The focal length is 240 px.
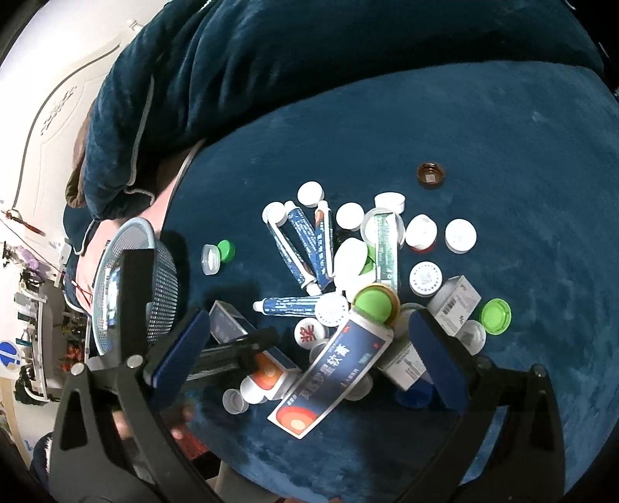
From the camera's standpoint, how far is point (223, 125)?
41.3 cm

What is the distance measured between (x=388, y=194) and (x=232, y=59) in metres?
0.321

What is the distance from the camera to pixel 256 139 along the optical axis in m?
0.384

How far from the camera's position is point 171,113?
33.9 cm

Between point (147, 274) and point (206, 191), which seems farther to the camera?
point (206, 191)

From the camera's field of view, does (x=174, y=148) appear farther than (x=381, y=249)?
Yes

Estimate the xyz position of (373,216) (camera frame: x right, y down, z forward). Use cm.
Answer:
(6.1, -3.2, 21.2)

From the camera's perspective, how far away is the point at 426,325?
9.0cm

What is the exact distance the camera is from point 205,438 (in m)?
0.224

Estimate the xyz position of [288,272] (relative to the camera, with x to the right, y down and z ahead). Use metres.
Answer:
(-0.021, 0.022, 0.257)

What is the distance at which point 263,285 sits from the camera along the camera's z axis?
264 mm

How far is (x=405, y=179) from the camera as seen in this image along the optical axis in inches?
9.47

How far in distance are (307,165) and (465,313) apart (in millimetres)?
258

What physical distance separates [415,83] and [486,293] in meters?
0.324

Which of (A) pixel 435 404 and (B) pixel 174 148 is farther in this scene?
(B) pixel 174 148

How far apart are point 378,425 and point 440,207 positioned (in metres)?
0.220

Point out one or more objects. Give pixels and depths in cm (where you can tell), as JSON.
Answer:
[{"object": "thick blue blanket", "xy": [310, 58], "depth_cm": 26.7}, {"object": "pale blue mesh basket", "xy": [163, 279]}]

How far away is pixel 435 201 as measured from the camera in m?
0.218
